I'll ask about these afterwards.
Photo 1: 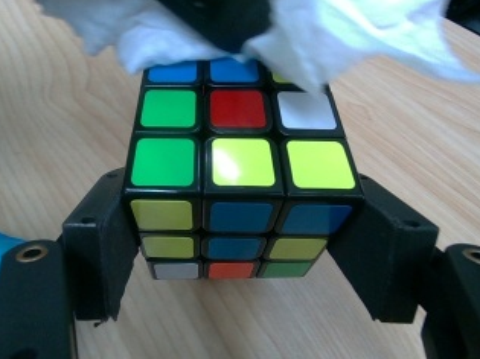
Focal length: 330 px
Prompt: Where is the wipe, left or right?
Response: Right

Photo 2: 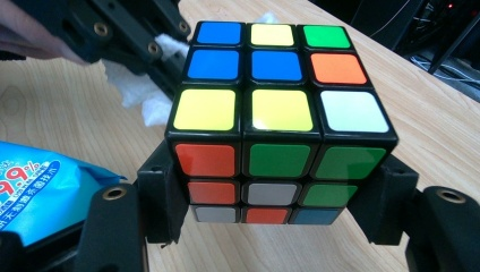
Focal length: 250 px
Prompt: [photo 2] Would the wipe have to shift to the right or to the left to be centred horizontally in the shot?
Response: Right

